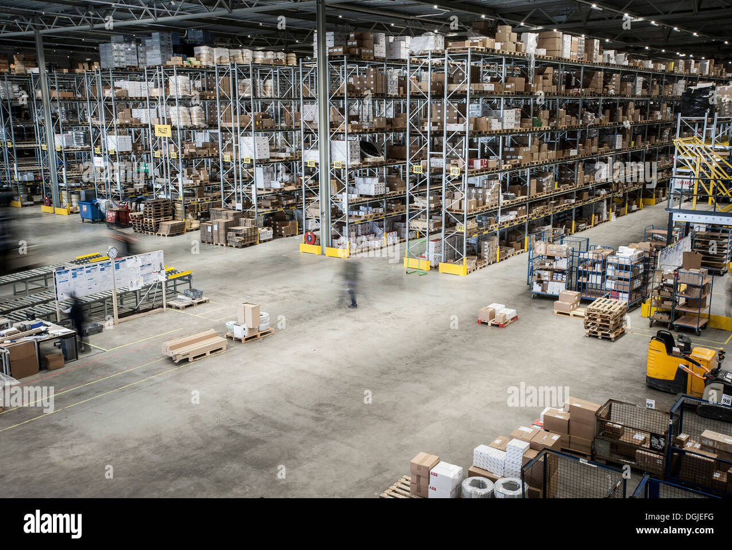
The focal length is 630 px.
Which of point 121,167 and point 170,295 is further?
point 121,167

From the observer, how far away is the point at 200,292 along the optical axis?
1441cm

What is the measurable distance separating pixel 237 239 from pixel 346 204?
4059 millimetres

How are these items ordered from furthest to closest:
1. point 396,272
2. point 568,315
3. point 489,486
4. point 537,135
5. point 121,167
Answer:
point 121,167, point 537,135, point 396,272, point 568,315, point 489,486

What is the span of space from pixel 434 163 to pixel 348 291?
461 centimetres

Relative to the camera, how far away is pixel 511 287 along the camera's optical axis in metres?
15.5

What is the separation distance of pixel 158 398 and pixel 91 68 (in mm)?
25279

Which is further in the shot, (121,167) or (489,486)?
(121,167)

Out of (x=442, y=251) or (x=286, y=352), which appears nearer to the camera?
(x=286, y=352)

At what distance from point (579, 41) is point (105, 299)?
16.7m

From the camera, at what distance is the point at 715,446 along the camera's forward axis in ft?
24.3

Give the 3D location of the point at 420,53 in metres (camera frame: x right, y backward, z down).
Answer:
(1.46, -16.92, -5.98)

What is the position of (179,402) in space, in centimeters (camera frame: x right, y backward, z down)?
(-282, -947, 192)

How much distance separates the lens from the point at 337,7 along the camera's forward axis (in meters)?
21.5

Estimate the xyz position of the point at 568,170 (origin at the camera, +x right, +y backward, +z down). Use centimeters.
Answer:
(728, -2244, -375)

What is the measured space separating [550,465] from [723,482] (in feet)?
6.85

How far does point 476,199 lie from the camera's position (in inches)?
682

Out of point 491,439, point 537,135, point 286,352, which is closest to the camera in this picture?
point 491,439

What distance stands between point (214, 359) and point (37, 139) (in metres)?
21.0

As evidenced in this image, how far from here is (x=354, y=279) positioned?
16.3m

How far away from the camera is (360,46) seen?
60.5 feet

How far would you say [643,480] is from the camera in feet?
18.5

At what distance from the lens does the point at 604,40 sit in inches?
1129
